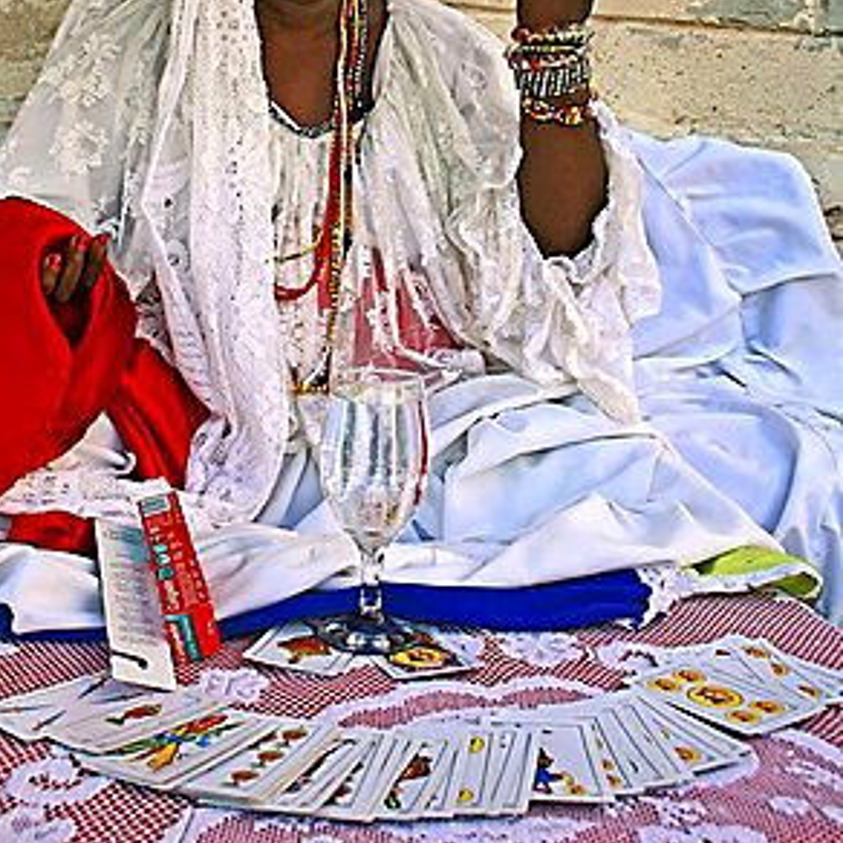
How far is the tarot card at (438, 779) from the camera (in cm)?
153.3
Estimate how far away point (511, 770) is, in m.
1.564
